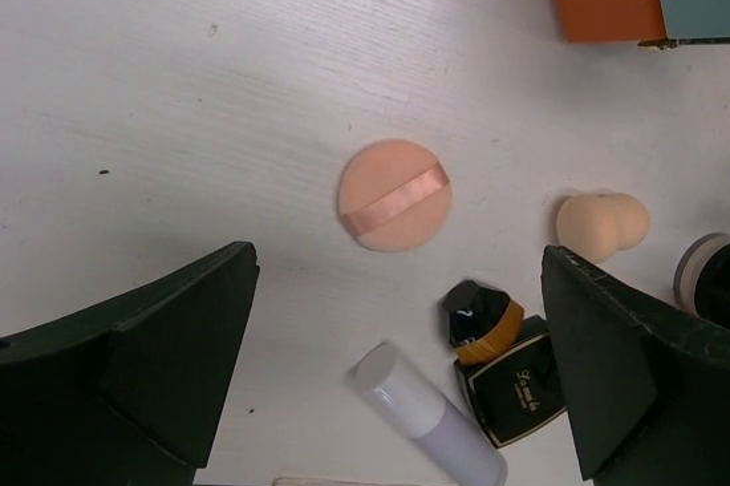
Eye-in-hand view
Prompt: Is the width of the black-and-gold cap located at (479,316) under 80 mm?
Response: yes

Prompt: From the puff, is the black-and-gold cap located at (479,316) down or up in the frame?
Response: down

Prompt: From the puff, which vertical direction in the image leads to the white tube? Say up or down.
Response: down

